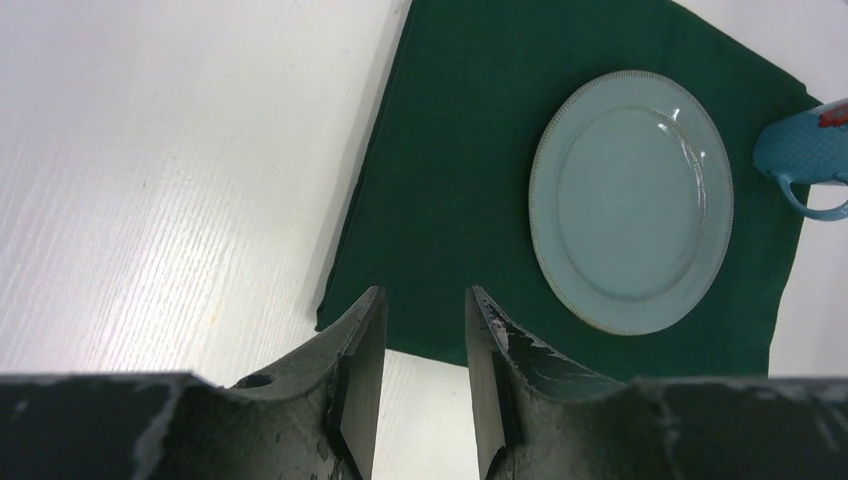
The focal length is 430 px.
Prompt: When the mug is dragged toward the photo's centre, which side of it leads, right or left?
Response: Left.

Prompt: Would at least one of these be false in the camera view: 'the mug is right of the gripper', 'the gripper is left of the mug'?
Response: No.

